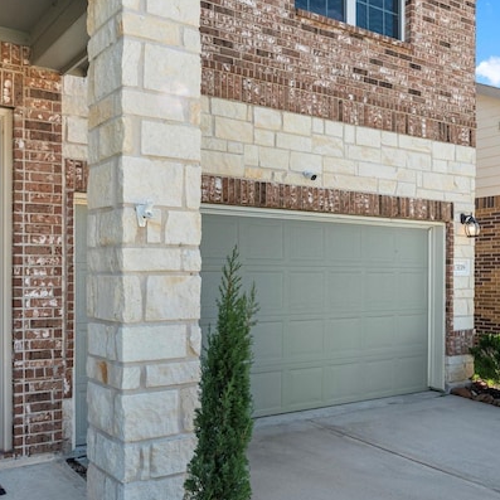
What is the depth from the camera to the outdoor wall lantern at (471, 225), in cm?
687.5
